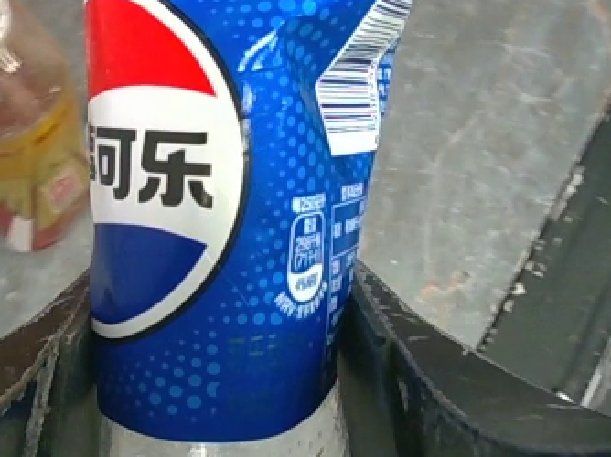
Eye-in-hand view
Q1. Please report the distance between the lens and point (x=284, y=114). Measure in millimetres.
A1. 99 millimetres.

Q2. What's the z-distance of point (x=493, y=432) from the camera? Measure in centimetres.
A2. 7.2 centimetres.

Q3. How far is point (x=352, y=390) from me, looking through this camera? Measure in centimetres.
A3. 12.7 centimetres.

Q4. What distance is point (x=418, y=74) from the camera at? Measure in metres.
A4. 0.455 metres.

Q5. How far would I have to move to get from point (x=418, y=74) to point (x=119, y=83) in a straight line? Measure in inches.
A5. 14.9 inches.

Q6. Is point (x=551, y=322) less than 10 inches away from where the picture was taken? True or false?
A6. False.

